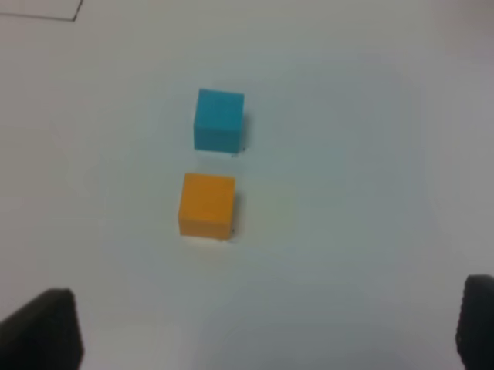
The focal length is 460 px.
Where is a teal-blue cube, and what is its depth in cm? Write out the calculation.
Location: (218, 122)
Edge pixels: (215, 150), (222, 92)
Apparent span = √((222 − 215)² + (150 − 92)²) = 58 px
True span ≈ 5.1 cm
Distance from the camera = focal length × true span / apparent span = 460 × 5.1 / 58 = 40.4 cm
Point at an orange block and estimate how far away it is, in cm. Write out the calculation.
Location: (208, 196)
Edge pixels: (203, 236), (209, 175)
Apparent span = √((209 − 203)² + (236 − 175)²) = 61 px
True span ≈ 4.9 cm
Distance from the camera = focal length × true span / apparent span = 460 × 4.9 / 61 = 37.0 cm
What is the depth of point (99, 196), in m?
0.395
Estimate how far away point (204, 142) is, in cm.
40.7
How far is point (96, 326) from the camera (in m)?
0.342
